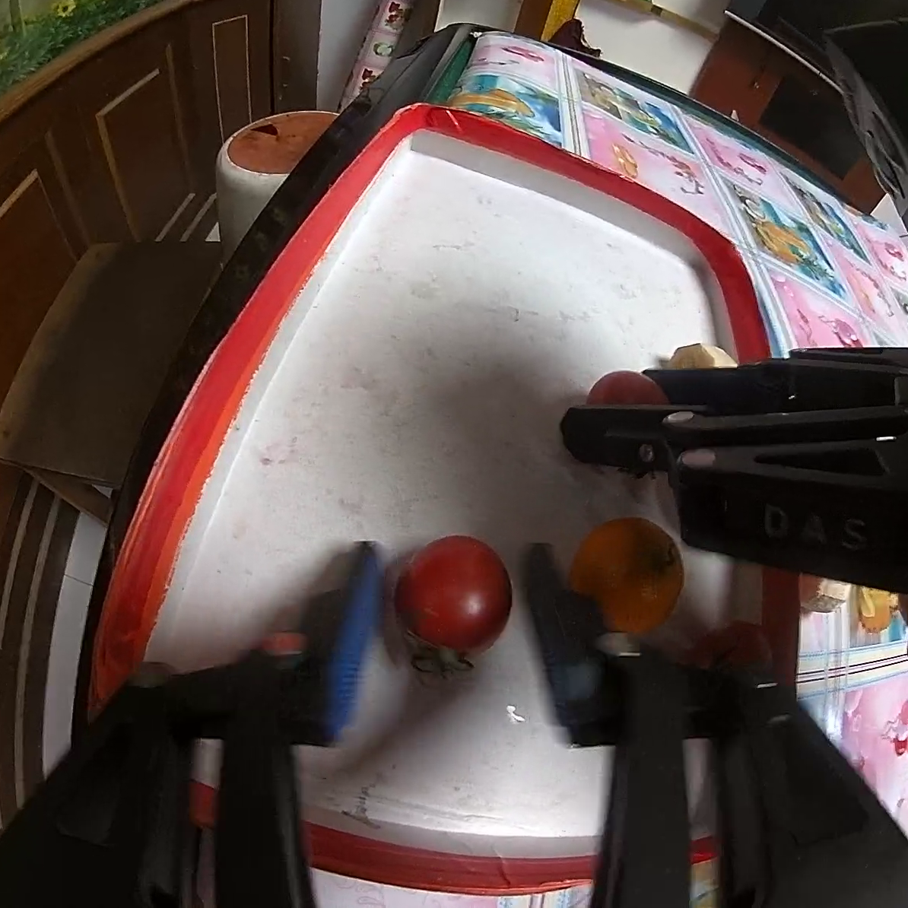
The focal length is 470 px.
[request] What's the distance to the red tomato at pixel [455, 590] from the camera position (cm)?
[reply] ~10.1 centimetres
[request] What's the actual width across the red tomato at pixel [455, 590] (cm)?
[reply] ~2.7 centimetres
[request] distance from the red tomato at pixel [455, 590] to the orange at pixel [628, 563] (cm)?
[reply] ~4.8 centimetres
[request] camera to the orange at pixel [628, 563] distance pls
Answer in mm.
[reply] ~115 millimetres
